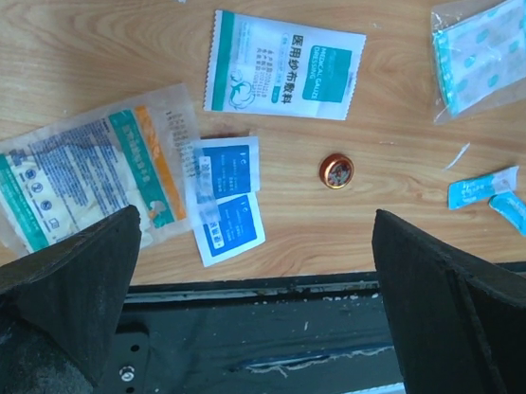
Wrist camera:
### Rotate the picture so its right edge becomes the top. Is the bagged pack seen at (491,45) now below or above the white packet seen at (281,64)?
above

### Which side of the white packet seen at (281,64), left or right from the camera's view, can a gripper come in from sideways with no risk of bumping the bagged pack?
left

